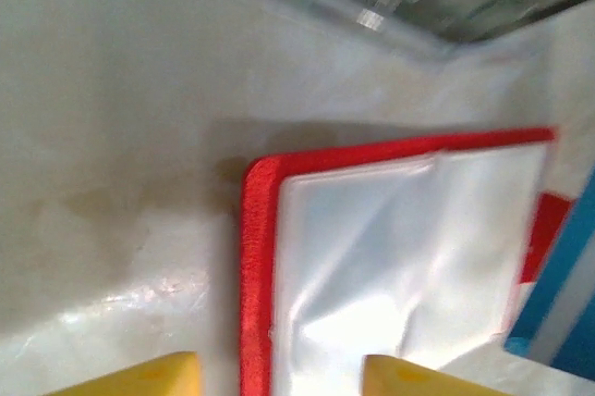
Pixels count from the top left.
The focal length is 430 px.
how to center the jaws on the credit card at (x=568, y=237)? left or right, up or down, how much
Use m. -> 0.099 to the right and 0.002 up
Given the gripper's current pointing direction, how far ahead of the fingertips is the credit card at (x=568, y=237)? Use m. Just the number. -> 0.059
